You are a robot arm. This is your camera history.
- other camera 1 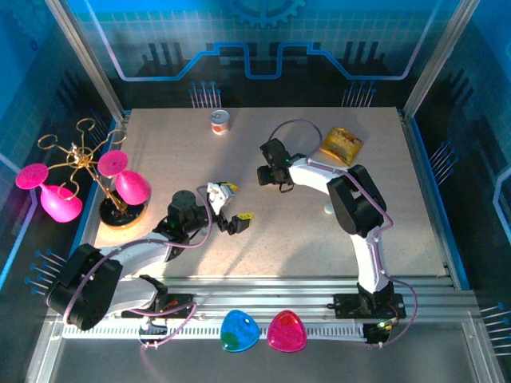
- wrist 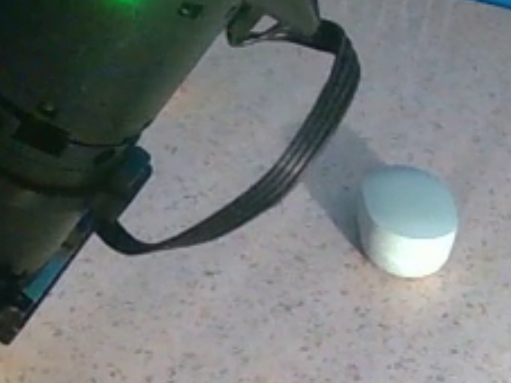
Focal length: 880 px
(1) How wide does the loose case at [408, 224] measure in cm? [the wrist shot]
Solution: About 4.3 cm
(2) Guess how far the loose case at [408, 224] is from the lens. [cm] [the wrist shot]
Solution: About 37.0 cm
